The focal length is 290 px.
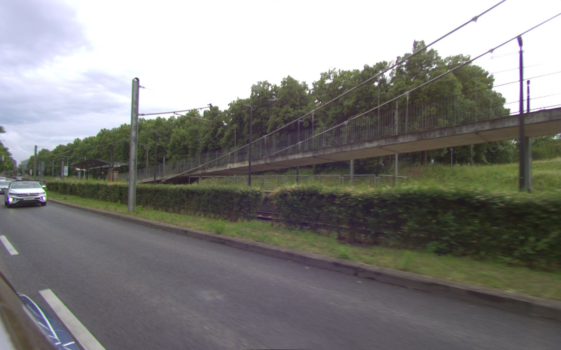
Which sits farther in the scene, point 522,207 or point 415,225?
point 415,225

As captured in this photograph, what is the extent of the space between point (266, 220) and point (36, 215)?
11.4 metres

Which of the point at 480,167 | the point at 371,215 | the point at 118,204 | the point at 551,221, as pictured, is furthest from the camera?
the point at 480,167

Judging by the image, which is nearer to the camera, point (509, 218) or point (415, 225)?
point (509, 218)

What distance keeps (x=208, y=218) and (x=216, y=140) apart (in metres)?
51.2

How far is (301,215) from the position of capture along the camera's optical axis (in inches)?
308

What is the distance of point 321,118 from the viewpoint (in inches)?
1808

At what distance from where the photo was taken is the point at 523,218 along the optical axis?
515 cm

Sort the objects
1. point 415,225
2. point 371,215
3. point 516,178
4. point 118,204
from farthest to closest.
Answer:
1. point 516,178
2. point 118,204
3. point 371,215
4. point 415,225

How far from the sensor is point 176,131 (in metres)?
73.9

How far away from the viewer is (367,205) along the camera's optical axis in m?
6.54

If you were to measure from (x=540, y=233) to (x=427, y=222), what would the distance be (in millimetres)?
1635

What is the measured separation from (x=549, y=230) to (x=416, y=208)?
1.97 m

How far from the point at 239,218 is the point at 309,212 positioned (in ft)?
10.3

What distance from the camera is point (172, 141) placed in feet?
242

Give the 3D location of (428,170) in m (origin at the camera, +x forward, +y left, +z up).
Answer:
(33.59, -17.59, 0.43)

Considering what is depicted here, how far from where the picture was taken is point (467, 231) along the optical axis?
5.25m

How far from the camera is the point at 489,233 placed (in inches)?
204

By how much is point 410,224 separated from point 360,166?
3171 cm

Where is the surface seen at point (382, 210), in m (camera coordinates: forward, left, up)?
(6.29, -2.28, -0.77)

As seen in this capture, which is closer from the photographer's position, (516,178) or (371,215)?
(371,215)

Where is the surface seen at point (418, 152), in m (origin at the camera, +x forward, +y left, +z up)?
(15.20, -7.43, 1.11)

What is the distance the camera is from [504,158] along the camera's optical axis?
4762cm
